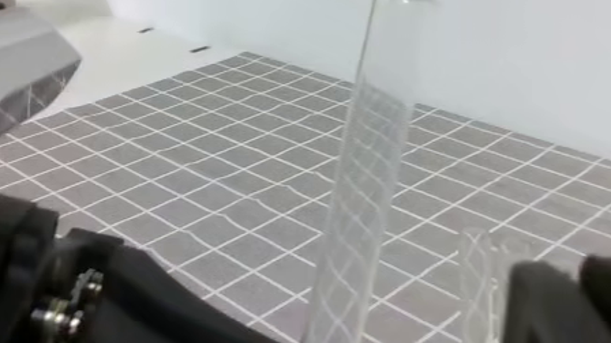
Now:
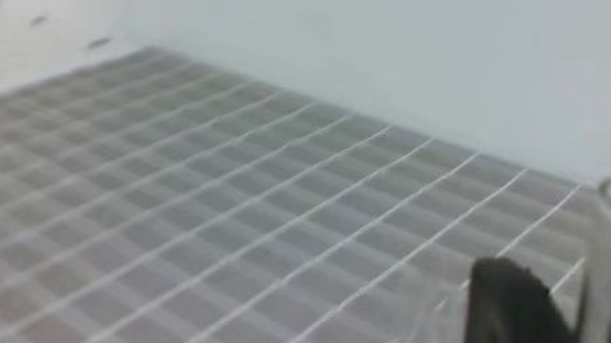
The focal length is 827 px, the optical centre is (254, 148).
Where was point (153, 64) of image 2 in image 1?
[250, 67]
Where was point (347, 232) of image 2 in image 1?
[426, 213]
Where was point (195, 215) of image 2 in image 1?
[289, 199]
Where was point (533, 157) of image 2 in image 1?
[606, 147]
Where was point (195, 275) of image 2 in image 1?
[290, 248]
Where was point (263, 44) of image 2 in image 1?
[351, 47]
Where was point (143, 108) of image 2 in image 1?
[242, 106]
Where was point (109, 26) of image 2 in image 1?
[210, 34]
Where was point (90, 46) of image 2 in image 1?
[193, 52]
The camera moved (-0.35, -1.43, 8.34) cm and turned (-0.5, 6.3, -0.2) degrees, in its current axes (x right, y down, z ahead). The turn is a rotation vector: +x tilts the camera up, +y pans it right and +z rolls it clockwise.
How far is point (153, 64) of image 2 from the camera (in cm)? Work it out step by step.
Match in image 1: (250, 67)
Lens distortion: small
With the camera's turn undone = (250, 67) rotated by (0.5, -6.3, 0.2) degrees = (159, 59)
Parallax in x = 159 - 153 = 6 px, too small to triangulate
Depth by eye ~ 99.6 cm
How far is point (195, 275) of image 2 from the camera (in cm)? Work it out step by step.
Match in image 1: (290, 248)
Lens distortion: small
With the camera's turn undone = (290, 248) rotated by (0.5, -6.3, 0.2) degrees = (199, 241)
Parallax in y = 241 - 275 = -34 px
Pixels from centre = 241 - 148 = 93 px
Depth = (focal length * move down - pixels from centre * move ahead) / parallax = (827 * (-1.43) - 93 * 8.34) / (-34) = (-1182.61 - 775.62) / (-34) = -1958.23 / (-34) = 57.6 cm
